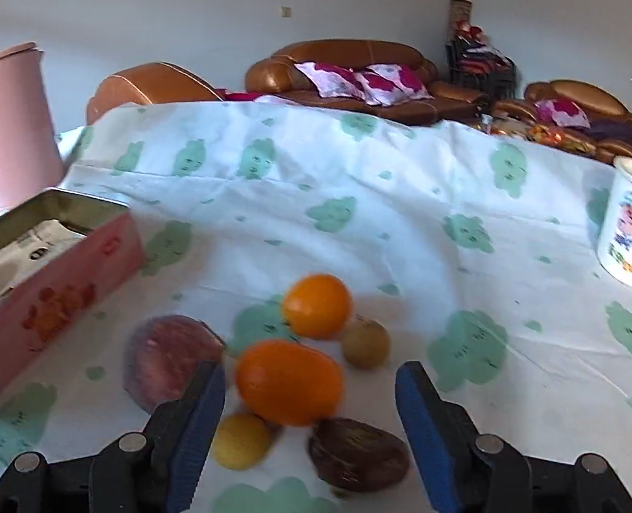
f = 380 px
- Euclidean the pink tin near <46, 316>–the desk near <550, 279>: 37 centimeters
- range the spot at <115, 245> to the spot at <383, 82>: 286 centimeters
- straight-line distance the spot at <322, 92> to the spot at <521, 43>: 285 centimeters
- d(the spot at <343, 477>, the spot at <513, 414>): 10 centimeters
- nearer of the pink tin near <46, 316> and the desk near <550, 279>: the pink tin
